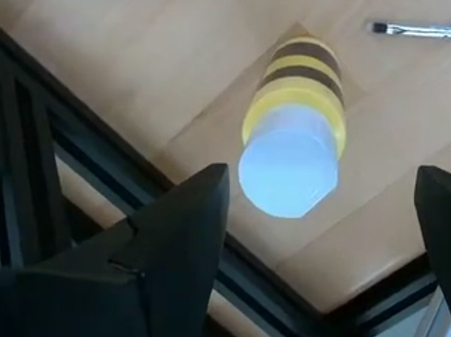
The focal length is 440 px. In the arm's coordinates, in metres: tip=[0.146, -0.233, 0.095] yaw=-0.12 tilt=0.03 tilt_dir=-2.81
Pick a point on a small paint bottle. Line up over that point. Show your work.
Small paint bottle: pixel (295, 116)
Where the gripper would land: (319, 168)
Error right in the picture ≈ -0.006 m
Error up in the picture ≈ 0.010 m
Picture right, in the arm's axes = (cos(yaw), sin(yaw)) = (cos(-0.12), sin(-0.12)) = (0.993, -0.120)
Picture up, in the arm's axes = (-sin(yaw), cos(yaw)) = (0.120, 0.993)
Move = error right * picture right + error up * picture up = -0.006 * (0.993, -0.120) + 0.010 * (0.120, 0.993) = (-0.005, 0.011) m
New position = tip + move = (0.146, -0.233) + (-0.005, 0.011) = (0.141, -0.222) m
Length of the move = sqrt((-0.005)^2 + 0.011^2) = 0.012 m
Lined up before the move (within 0.02 m)? 0.012 < 0.02, so yes
